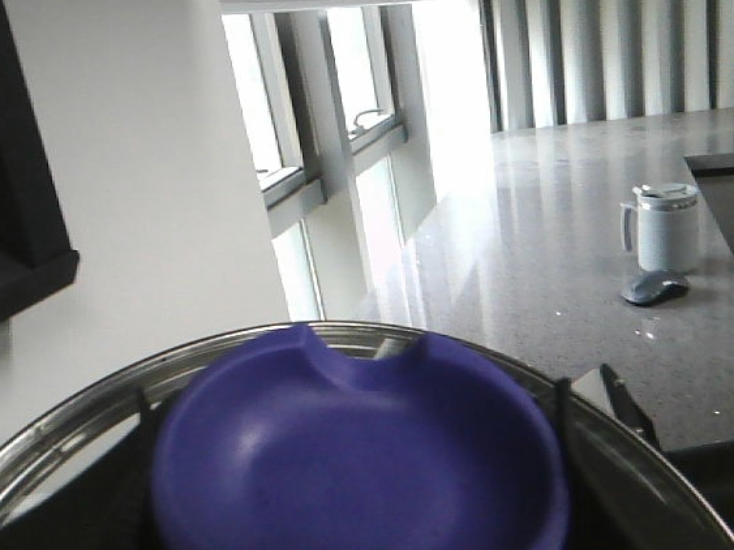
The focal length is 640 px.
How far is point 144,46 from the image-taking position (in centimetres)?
59.2

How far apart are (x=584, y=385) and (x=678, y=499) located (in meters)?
0.341

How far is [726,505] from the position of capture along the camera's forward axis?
371mm

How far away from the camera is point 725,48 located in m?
2.316

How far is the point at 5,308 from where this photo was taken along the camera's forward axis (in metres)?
0.391

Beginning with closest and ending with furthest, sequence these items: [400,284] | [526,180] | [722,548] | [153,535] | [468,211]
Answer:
[722,548]
[153,535]
[400,284]
[468,211]
[526,180]

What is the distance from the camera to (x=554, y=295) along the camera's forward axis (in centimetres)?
103.5

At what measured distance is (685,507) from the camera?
8.2 centimetres

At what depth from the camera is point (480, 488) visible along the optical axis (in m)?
0.099

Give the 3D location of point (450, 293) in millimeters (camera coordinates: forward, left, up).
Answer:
(1101, -143, -32)

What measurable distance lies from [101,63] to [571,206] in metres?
1.171

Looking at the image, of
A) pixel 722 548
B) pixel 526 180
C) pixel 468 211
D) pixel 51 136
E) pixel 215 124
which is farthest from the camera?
pixel 526 180

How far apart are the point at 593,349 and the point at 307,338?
0.821 m

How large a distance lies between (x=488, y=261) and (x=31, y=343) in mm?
895

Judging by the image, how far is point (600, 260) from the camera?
114.8 centimetres

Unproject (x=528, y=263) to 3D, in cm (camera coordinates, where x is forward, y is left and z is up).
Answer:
(118.5, -29.7, 2.1)

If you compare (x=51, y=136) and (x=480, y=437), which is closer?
(x=480, y=437)

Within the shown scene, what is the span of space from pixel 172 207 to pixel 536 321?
57.0cm

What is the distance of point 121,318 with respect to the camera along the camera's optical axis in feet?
1.828

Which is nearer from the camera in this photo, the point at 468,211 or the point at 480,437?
the point at 480,437

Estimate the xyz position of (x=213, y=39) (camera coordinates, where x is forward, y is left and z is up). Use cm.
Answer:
(70.1, 16.9, 25.8)

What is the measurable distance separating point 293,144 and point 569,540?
1.749 meters

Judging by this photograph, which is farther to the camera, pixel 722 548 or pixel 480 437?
pixel 480 437
